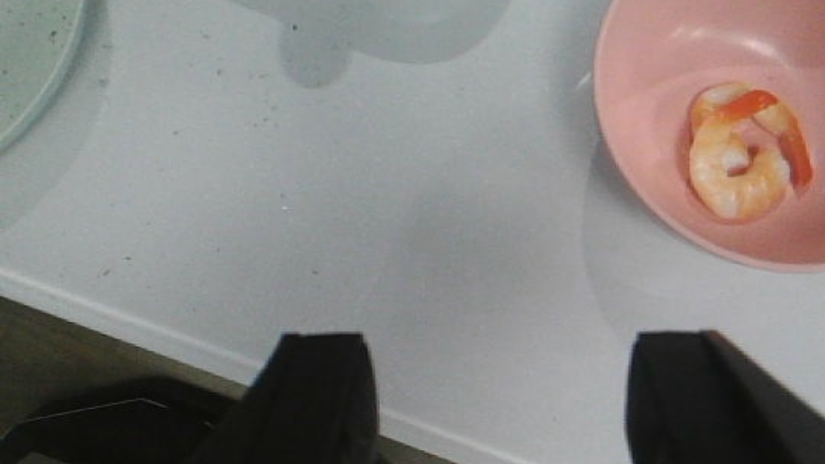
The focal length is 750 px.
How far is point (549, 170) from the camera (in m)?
0.320
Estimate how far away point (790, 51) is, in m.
0.317
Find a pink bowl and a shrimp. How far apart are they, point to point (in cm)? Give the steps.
Pink bowl: at (773, 2), depth ≈ 30.7 cm
Shrimp: at (737, 193), depth ≈ 30.1 cm
Offset across the image ≈ 7.9 cm
Depth offset = 30.7 - 30.1 = 0.6 cm
Total distance = √(offset across the image² + depth offset²) = √(7.9² + 0.6²) = 7.9 cm
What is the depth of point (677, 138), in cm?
31.2
